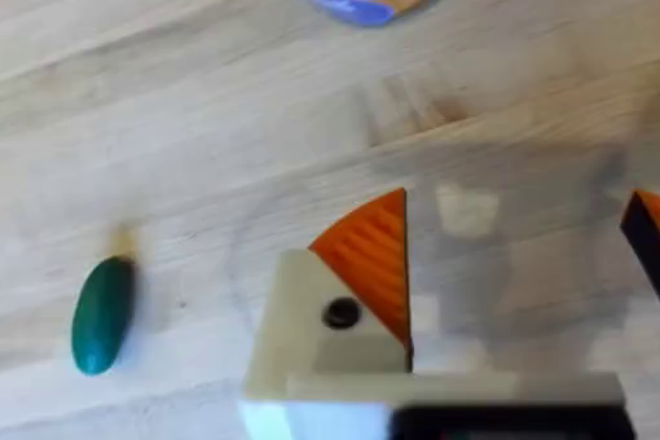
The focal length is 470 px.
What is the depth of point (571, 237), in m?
0.326
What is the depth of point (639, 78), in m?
0.329
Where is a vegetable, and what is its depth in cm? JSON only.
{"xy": [105, 313], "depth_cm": 34.4}
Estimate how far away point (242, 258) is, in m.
0.356
